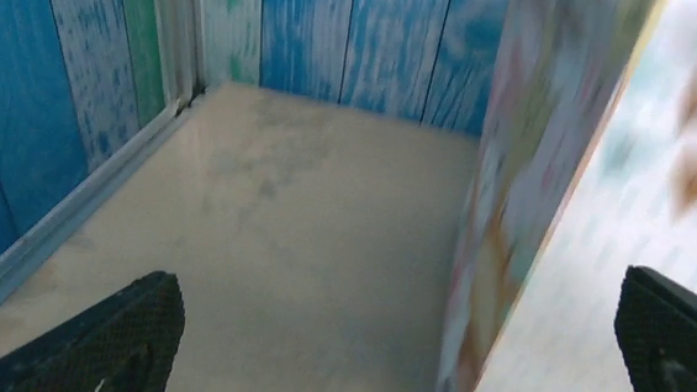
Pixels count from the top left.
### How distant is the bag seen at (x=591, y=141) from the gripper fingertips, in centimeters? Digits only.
6.5

